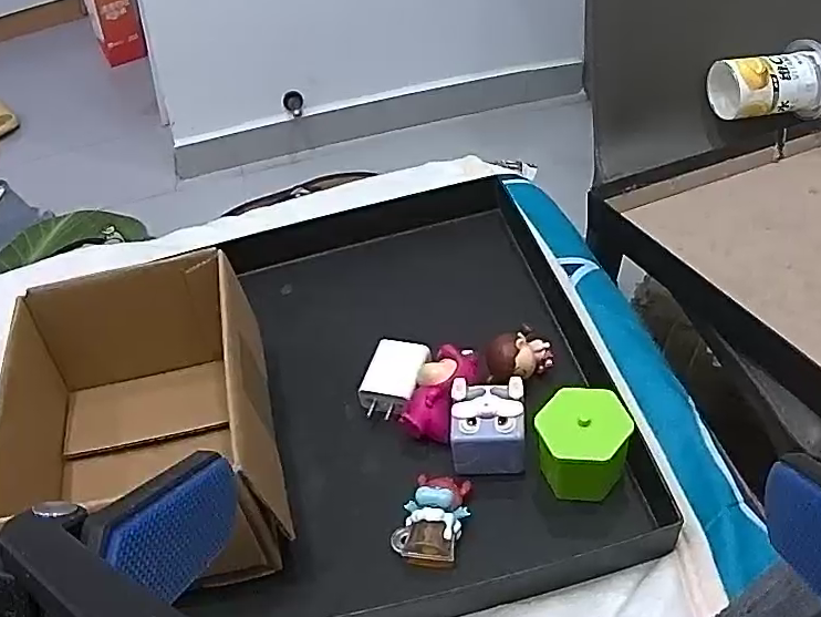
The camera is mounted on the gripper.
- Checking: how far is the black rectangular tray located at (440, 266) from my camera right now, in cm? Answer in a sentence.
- The distance between the lens and the black rectangular tray located at (440, 266) is 65.1 centimeters.
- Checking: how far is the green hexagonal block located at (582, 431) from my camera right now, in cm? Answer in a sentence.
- The distance between the lens and the green hexagonal block located at (582, 431) is 46.5 centimeters.
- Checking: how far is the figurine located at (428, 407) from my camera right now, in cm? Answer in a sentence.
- The distance between the lens and the figurine located at (428, 407) is 51.3 centimeters.
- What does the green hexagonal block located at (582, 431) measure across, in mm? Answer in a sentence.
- The breadth of the green hexagonal block located at (582, 431) is about 51 millimeters.
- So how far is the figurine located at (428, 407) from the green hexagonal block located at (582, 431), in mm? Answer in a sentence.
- As the crow flies, the figurine located at (428, 407) to the green hexagonal block located at (582, 431) is 104 millimeters.
